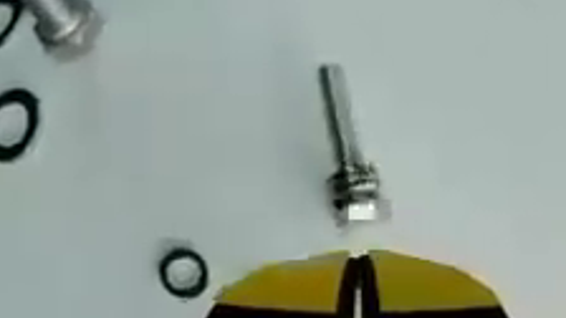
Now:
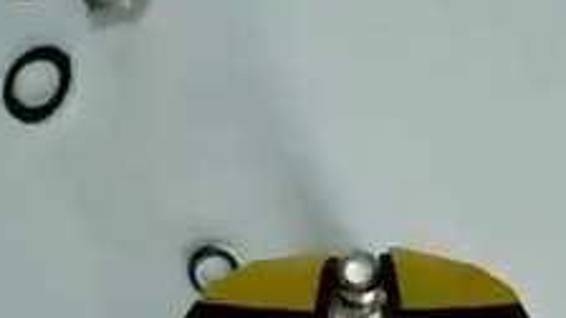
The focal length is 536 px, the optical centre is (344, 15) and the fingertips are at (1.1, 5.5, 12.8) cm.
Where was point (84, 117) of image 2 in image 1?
[53, 150]
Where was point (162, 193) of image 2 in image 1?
[130, 207]
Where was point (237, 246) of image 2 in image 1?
[205, 247]
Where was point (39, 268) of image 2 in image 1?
[30, 293]
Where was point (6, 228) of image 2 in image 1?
out of view
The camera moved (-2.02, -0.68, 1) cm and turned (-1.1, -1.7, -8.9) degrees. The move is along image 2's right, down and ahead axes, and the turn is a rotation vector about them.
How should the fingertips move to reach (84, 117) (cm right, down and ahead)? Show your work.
In image 1: (53, 150)
Lens distortion: too large to triangulate
Depth ≈ 18.7 cm
Right of the camera ≈ -10.0 cm
Down from the camera ≈ 4.0 cm
From the fingertips = (right, down, depth) - fingertips = (-10.0, 4.0, 18.7) - (1.1, 5.5, 12.8) = (-11.1, -1.5, 5.9) cm
Is that point where the fingertips would close? no
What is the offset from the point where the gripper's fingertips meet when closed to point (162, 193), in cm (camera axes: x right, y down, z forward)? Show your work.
In image 1: (130, 207)
Lens distortion: too large to triangulate
Depth ≈ 17.2 cm
Right of the camera ≈ -6.3 cm
Down from the camera ≈ 6.2 cm
From the fingertips = (right, down, depth) - fingertips = (-6.3, 6.2, 17.2) - (1.1, 5.5, 12.8) = (-7.4, 0.7, 4.4) cm
Is that point where the fingertips would close? no
